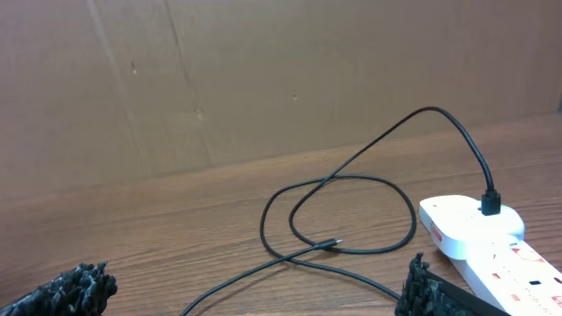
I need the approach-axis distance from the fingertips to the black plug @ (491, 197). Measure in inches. 6.6 inches
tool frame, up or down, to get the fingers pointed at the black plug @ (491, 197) down
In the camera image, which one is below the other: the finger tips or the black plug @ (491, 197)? the finger tips
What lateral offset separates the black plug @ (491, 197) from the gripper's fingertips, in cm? 20.9 centimeters right
